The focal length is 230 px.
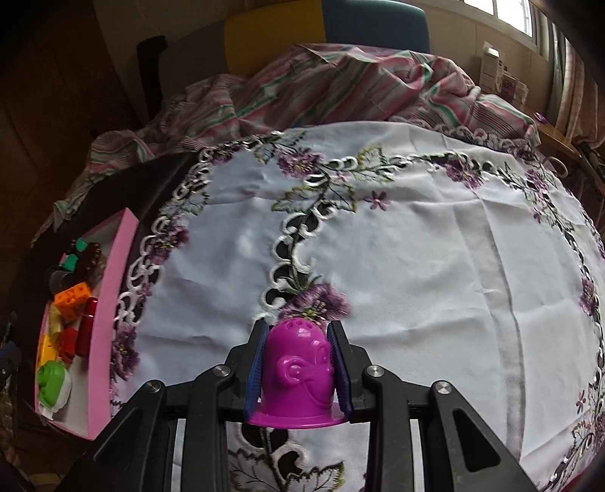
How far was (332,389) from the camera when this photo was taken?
87 millimetres

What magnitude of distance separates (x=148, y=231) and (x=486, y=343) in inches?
15.69

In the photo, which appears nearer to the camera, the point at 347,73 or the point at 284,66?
the point at 347,73

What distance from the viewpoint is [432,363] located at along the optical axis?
0.470 ft

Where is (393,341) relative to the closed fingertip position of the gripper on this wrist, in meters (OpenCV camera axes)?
(0.072, 0.022, 0.030)

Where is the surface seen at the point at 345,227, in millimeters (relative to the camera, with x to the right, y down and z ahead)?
(48, -37, 227)

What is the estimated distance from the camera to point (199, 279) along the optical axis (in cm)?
21.4

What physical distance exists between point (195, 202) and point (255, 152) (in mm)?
125

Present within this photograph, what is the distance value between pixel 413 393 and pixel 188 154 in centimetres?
50.9

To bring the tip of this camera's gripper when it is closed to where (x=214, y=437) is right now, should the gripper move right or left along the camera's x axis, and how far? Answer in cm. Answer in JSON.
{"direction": "left", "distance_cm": 2.4}

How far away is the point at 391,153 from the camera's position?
0.285m

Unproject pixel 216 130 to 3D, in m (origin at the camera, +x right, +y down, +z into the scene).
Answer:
(-0.202, -0.338, 0.491)

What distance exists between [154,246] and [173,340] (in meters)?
0.131

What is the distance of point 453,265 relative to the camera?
0.185 m

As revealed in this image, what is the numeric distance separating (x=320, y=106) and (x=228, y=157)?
266mm

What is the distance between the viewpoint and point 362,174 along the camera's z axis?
0.877ft

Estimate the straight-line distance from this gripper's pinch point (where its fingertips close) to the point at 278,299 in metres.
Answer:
0.067

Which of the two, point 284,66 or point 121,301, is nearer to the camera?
point 121,301

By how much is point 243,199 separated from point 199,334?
0.165 meters

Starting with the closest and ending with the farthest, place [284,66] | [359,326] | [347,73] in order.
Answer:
[359,326]
[347,73]
[284,66]

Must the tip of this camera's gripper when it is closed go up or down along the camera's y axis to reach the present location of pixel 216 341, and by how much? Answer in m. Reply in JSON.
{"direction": "down", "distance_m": 0.027}

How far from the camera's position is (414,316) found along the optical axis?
167 millimetres

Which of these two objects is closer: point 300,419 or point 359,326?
point 300,419

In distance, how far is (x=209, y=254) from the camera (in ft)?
0.753

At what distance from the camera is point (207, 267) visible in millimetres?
220

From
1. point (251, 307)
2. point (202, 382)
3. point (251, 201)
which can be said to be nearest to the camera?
point (202, 382)

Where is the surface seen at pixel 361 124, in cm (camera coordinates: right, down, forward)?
(10.4, -22.8, 31.9)
